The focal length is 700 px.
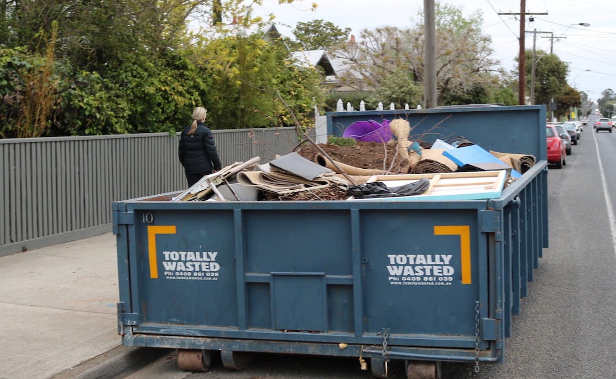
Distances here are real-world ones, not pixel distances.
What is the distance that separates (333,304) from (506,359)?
1.58 metres

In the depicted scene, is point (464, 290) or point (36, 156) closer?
point (464, 290)

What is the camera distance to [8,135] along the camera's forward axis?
10701 millimetres

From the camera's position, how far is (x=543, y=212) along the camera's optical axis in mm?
8928

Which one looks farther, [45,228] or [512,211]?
[45,228]

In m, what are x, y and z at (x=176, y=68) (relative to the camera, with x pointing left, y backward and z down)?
(2.72, -14.71, -2.51)

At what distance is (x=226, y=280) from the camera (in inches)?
211

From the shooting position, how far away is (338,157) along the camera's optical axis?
773 cm

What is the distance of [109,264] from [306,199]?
4.63 metres

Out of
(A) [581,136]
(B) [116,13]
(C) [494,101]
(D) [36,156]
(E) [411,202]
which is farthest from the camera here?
(A) [581,136]

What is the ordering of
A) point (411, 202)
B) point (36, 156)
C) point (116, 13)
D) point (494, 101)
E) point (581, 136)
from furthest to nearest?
point (581, 136) > point (494, 101) > point (116, 13) > point (36, 156) > point (411, 202)

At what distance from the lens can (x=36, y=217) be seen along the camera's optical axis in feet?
33.3

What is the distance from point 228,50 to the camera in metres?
15.8

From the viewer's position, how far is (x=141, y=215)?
5515 mm

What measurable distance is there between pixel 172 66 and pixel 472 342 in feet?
36.8

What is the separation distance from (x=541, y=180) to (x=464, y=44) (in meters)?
36.9

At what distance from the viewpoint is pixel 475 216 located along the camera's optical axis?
4.72 metres

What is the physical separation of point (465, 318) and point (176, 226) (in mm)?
2269

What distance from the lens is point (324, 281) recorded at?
5.09 meters

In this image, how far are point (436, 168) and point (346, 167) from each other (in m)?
0.90

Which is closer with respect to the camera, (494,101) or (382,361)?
(382,361)

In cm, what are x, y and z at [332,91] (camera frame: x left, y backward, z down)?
(-152, -4427, -614)

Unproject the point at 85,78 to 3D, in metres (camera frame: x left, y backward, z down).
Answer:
(3.77, -12.10, -1.88)
